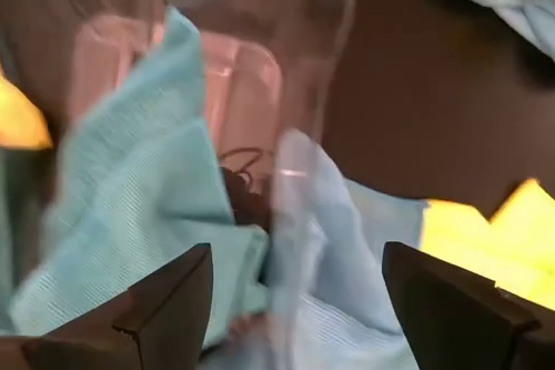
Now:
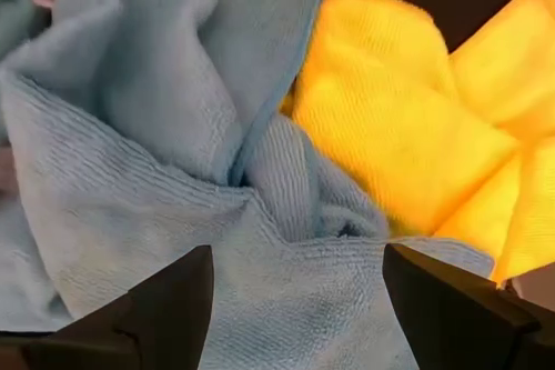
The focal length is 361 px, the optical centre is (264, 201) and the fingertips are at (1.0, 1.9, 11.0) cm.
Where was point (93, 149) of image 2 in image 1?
[344, 329]
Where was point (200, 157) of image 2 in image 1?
[384, 320]
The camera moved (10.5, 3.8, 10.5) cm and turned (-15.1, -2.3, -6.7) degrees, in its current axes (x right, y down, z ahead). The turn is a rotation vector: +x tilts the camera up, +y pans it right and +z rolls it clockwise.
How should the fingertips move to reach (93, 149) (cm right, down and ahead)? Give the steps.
Match in image 1: (344, 329)
Lens distortion: small
Without the rotation = (344, 329) rotated by (15.1, 2.3, 6.7) degrees = (345, 238)
Parallax in x = 345 - 93 = 252 px
Pixels from centre = 345 - 264 = 81 px
Depth = (focal length × move right - pixels from centre × move ahead) / parallax = (361 × 10.5 - 81 × 10.5) / 252 = (3790.5 - 850.5) / 252 = 2940 / 252 = 11.7 cm
Right of the camera = (x - centre x) × depth / focal length = (93 - 264) × 11.7 / 361 = -5.5 cm
Down from the camera = (y - centre y) × depth / focal length = (149 - 201) × 11.7 / 361 = -1.7 cm
Offset = (right, down, depth) - fingertips = (-5.5, -1.7, 11.7) - (1.0, 1.9, 11.0) = (-6.5, -3.6, 0.7) cm
Between the fingers? no
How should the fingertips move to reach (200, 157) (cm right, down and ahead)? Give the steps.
Match in image 1: (384, 320)
Lens distortion: small
Without the rotation = (384, 320) rotated by (15.1, 2.3, 6.7) degrees = (385, 235)
Parallax in x = 385 - 200 = 185 px
Pixels from centre = 385 - 264 = 121 px
Depth = (focal length × move right - pixels from centre × move ahead) / parallax = (361 × 10.5 - 121 × 10.5) / 185 = (3790.5 - 1270.5) / 185 = 2520 / 185 = 13.6 cm
Right of the camera = (x - centre x) × depth / focal length = (200 - 264) × 13.6 / 361 = -2.4 cm
Down from the camera = (y - centre y) × depth / focal length = (157 - 201) × 13.6 / 361 = -1.7 cm
Offset = (right, down, depth) - fingertips = (-2.4, -1.7, 13.6) - (1.0, 1.9, 11.0) = (-3.4, -3.6, 2.6) cm
Between the fingers? no
